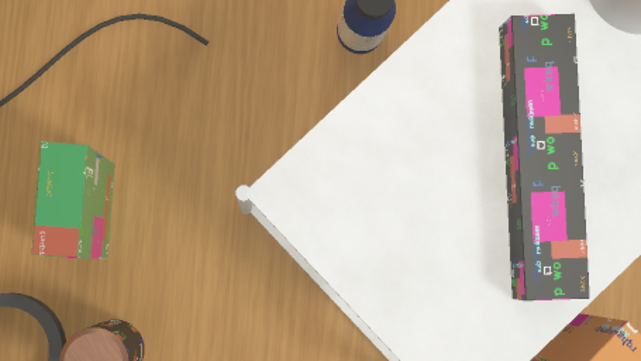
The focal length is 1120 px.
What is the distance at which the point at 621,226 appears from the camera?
789 mm

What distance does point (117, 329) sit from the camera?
0.890 m

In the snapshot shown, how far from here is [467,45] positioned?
0.792 meters

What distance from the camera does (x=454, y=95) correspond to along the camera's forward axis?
2.588 feet

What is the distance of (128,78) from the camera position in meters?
0.997

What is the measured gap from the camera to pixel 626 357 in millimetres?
797

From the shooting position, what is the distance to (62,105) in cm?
99.1

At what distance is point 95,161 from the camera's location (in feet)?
2.859
